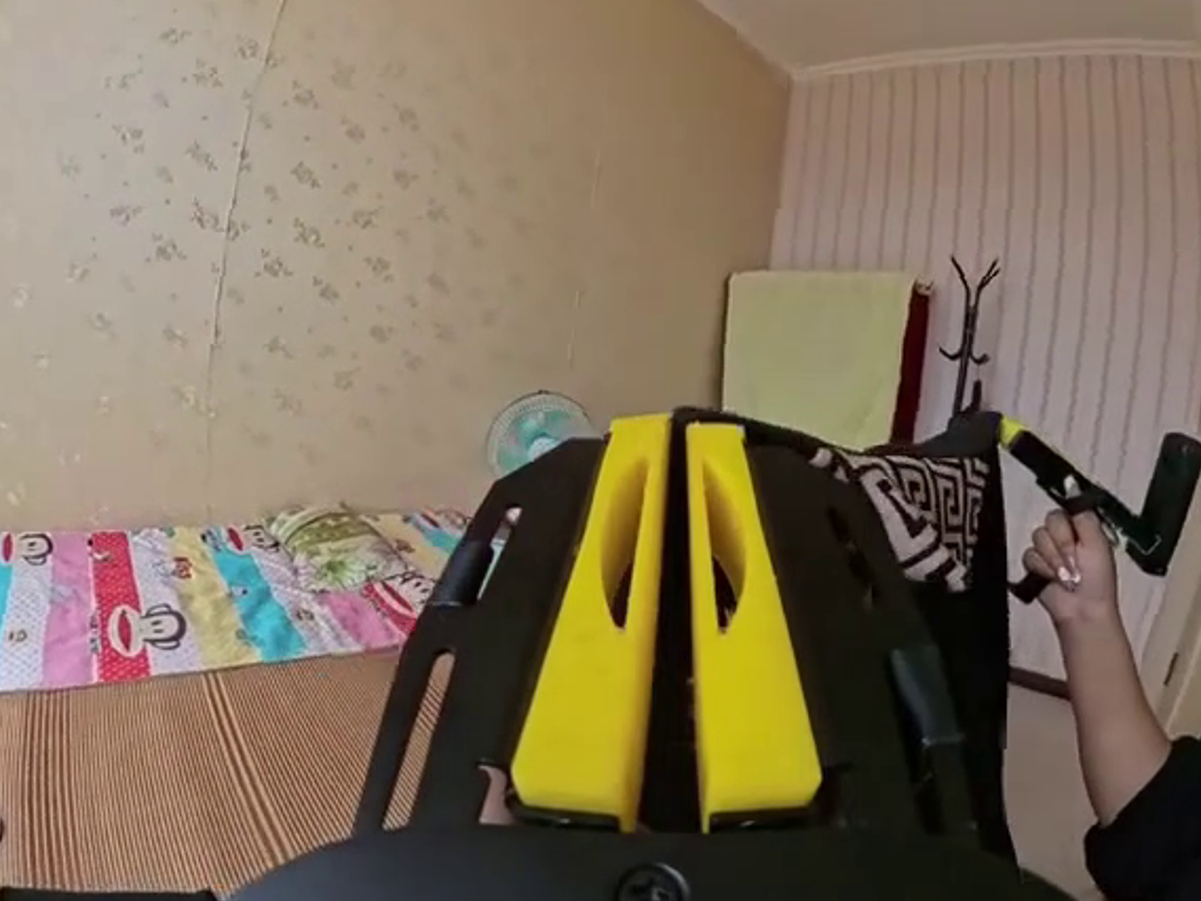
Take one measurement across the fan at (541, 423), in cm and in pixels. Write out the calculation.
True span ≈ 32.9 cm
Edge pixels: (486, 447), (579, 407)
Apparent span = sqrt((579 - 486)^2 + (447 - 407)^2) = 101 px
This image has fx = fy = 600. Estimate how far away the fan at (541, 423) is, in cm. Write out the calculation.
Distance from the camera = focal length * true span / apparent span = 600 * 32.9 / 101 = 195.4 cm
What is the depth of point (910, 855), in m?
0.048
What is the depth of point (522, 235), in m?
2.044
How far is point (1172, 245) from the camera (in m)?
1.954
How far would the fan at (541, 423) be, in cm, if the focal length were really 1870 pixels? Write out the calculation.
Distance from the camera = focal length * true span / apparent span = 1870 * 32.9 / 101 = 609.1 cm
